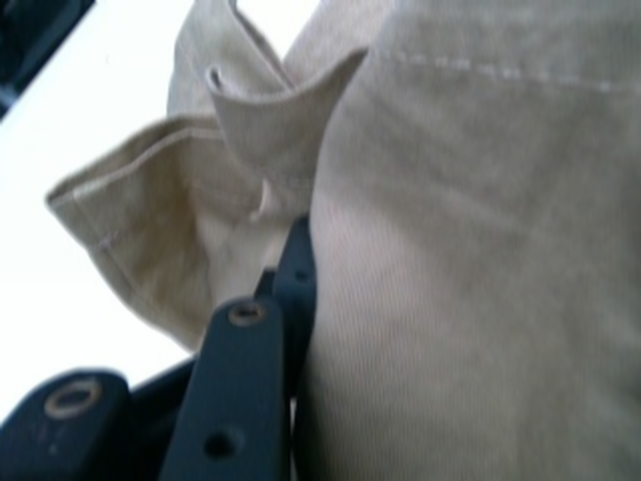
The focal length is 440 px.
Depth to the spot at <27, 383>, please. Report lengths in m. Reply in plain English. I'd estimate 0.249 m.
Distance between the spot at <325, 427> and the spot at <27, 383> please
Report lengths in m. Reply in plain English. 0.246 m or so.
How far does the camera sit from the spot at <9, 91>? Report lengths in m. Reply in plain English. Approximately 1.464 m.
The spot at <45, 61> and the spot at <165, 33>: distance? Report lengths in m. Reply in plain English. I'd say 1.539 m.
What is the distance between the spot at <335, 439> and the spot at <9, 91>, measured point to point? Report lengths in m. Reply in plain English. ~1.781 m
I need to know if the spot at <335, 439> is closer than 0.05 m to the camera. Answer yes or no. No.
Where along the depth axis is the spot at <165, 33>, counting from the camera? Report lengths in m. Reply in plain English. Close to 0.314 m.
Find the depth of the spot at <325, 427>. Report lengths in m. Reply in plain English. 0.069 m, roughly.
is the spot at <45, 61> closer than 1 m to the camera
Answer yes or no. No.
